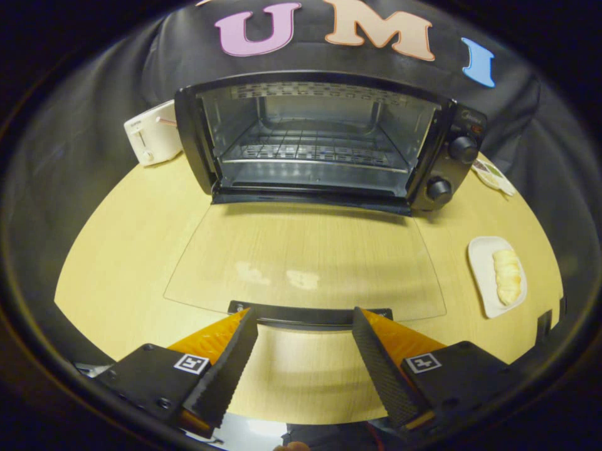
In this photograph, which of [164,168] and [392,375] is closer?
[392,375]

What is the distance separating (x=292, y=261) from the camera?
0.230 m

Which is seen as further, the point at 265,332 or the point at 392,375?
the point at 265,332

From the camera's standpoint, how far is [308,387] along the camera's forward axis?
0.441ft

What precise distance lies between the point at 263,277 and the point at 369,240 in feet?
0.457

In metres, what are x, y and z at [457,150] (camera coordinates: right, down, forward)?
(0.172, -0.100, 0.165)

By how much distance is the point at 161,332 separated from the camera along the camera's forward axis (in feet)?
0.543

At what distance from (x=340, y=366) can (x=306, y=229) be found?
7.35 inches

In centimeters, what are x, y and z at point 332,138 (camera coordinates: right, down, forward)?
(5.7, -18.6, 34.7)

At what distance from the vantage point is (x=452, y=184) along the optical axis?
214 millimetres

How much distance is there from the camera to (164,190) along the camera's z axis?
32.5cm

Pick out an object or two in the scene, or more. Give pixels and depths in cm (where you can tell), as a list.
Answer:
- pale yellowish pastry (506, 275)
- small white plate (480, 269): 20.9 cm
- white pop-up toaster (151, 133)
- round wooden table (118, 250)
- black toaster oven (319, 141)

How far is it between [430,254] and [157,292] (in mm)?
362

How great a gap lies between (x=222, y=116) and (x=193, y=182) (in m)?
0.171

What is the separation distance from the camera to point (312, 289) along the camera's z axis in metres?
0.209

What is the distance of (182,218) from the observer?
0.897ft

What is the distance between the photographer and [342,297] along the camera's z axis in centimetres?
20.3

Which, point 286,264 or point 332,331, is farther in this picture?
point 286,264
